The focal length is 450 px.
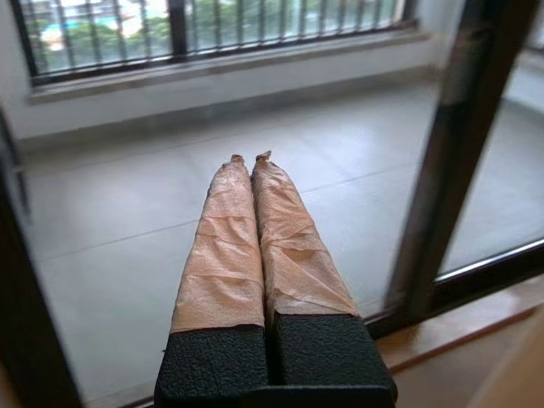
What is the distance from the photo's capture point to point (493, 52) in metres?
0.82

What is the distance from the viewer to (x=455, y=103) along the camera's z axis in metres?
0.88

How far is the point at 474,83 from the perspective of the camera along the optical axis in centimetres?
85.9

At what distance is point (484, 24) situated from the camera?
0.80m

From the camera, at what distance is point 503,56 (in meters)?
0.84

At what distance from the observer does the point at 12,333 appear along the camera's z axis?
29.79 inches

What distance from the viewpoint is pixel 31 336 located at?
784 millimetres
